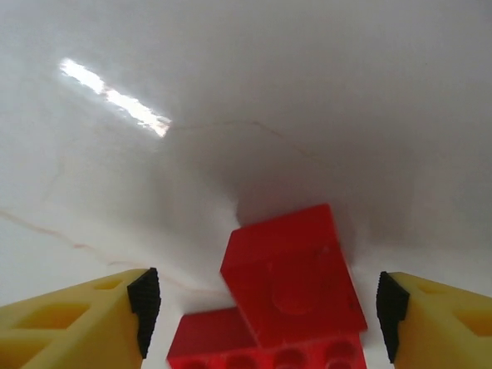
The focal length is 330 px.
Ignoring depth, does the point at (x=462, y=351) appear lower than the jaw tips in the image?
yes
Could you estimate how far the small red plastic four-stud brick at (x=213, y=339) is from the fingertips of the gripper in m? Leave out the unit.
0.034
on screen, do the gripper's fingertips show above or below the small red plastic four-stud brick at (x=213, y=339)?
above
